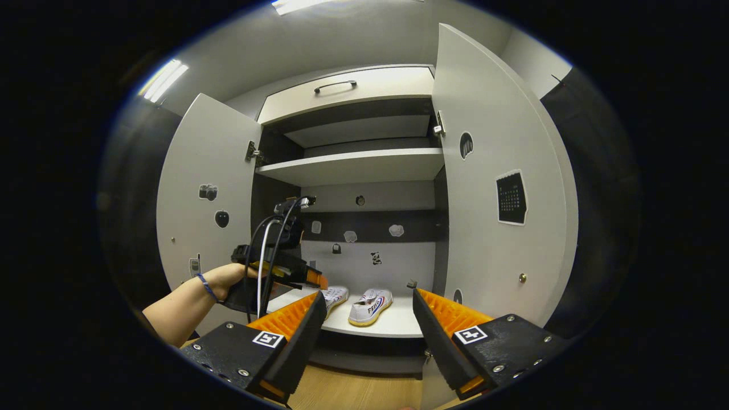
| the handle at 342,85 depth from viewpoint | 14.7 in |
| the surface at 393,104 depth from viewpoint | 14.7 in |
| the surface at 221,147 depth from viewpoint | 11.4 in |
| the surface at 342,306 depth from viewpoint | 18.5 in |
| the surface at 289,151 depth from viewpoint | 22.2 in |
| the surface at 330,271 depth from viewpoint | 23.6 in |
